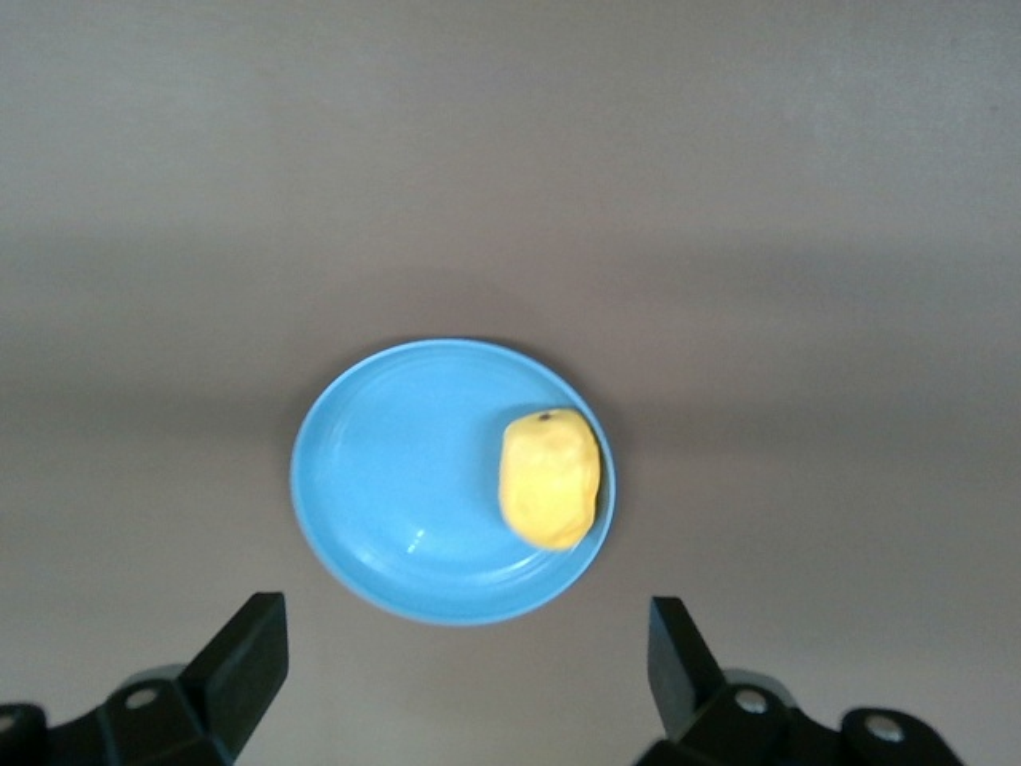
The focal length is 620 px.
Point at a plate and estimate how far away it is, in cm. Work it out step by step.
Location: (394, 463)
Edge pixels: (292, 481), (614, 481)
Span in the image = 614 - 292 = 322 px
Physical span ≈ 20.3 cm
Distance from the camera = focal length * physical span / span in the image = 620 * 20.3 / 322 = 39.1 cm
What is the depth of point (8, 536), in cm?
42.6
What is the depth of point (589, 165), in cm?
33.8
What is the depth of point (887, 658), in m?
0.448
